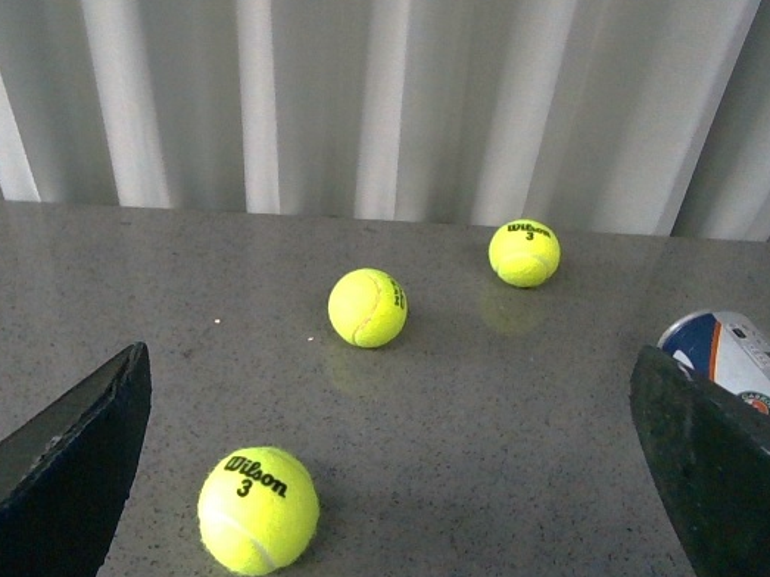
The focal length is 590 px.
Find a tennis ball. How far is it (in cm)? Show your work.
Location: (259, 505)
Endpoints: (198, 511), (318, 511)
Span in the image = 318 - 198 = 120 px
Real span ≈ 6.7 cm
Depth = focal length * real span / span in the image = 590 * 6.7 / 120 = 32.9 cm
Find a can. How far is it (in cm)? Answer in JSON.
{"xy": [717, 343], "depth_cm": 37.2}
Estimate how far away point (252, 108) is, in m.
0.637
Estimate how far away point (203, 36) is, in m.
0.624
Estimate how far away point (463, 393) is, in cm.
46.9
